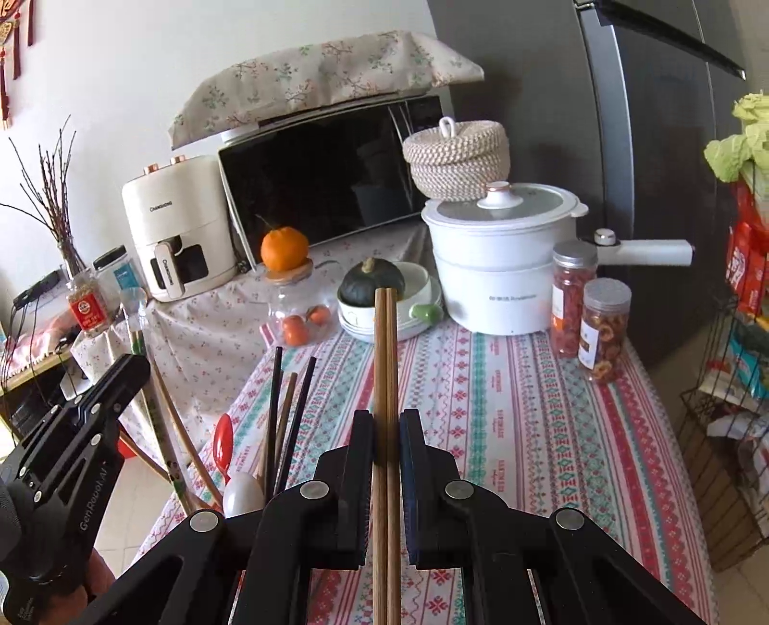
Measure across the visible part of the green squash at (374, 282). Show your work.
Physical span ≈ 10.0 cm
Opposite edges: (342, 282), (404, 282)
Span in the image = 404 − 342 = 62 px
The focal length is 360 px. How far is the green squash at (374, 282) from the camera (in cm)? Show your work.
Distance from the camera = focal length × physical span ÷ span in the image = 360 × 10.0 ÷ 62 = 58.1 cm
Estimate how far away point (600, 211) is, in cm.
56.5
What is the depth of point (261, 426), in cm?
45.7
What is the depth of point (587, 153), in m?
0.532
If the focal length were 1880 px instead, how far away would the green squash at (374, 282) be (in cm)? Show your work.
Distance from the camera = focal length × physical span ÷ span in the image = 1880 × 10.0 ÷ 62 = 303.2 cm
